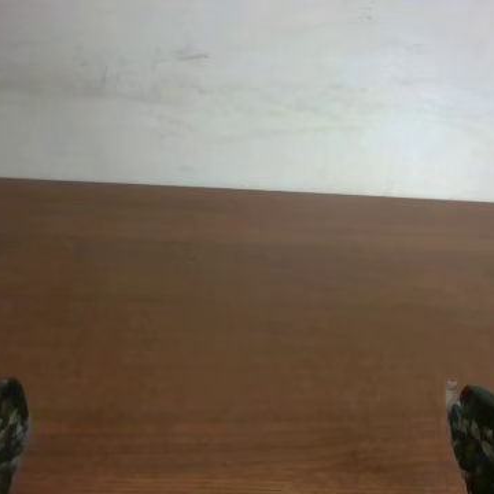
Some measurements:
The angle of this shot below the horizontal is 30 degrees.
